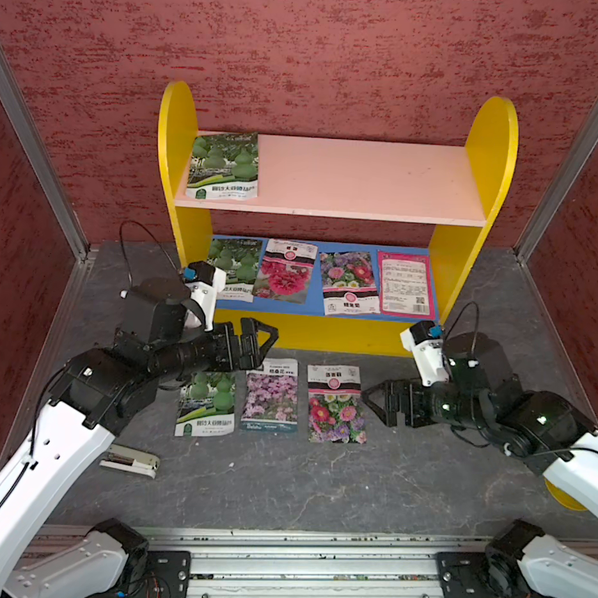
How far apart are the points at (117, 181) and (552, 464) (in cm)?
102.5
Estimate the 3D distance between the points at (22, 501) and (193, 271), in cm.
31.6
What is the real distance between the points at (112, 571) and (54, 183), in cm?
83.6
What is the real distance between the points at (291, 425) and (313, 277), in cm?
30.7
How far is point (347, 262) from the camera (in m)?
1.006
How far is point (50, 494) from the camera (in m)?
0.427
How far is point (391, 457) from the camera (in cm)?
88.6
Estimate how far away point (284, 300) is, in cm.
93.9
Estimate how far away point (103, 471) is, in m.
0.858
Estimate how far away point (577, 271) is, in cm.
105.9
